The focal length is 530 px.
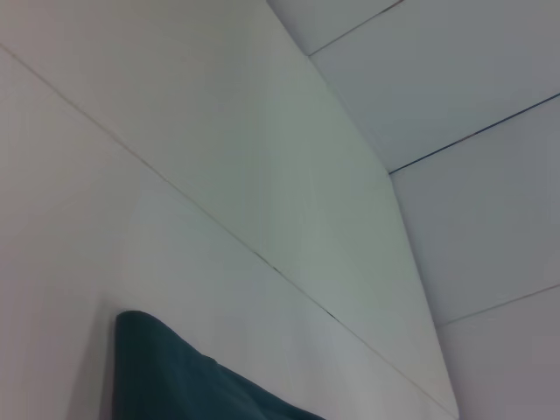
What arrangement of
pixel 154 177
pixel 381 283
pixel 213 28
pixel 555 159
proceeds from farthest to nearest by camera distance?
pixel 555 159, pixel 381 283, pixel 213 28, pixel 154 177

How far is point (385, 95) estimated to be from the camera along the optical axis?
1.080 m

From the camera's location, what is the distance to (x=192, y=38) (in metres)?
0.556

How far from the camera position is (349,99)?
1.082 metres

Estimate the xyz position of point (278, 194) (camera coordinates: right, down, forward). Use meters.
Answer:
(0.005, -0.021, 0.587)

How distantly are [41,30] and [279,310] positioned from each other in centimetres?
28.5

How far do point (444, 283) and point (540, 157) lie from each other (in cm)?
31.5

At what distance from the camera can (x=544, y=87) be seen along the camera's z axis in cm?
108.0

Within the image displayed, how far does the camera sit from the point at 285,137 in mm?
694

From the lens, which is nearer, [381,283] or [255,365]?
[255,365]

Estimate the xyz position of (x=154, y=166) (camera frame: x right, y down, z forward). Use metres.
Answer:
(-0.088, -0.034, 0.391)

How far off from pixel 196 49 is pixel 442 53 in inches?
24.27

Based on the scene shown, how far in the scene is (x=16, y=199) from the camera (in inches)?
10.58

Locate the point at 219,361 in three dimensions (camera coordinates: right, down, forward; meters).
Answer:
(-0.037, 0.100, 0.359)

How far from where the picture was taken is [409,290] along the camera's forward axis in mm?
954

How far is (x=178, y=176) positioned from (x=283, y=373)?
0.179 meters

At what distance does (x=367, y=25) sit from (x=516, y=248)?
499mm

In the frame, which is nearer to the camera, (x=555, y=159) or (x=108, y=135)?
(x=108, y=135)

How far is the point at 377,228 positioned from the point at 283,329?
20.00 inches

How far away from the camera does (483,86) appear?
1071mm

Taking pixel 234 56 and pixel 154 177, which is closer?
pixel 154 177

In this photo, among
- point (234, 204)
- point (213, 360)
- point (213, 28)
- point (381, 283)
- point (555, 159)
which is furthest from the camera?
point (555, 159)

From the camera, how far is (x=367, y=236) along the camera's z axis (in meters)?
0.847
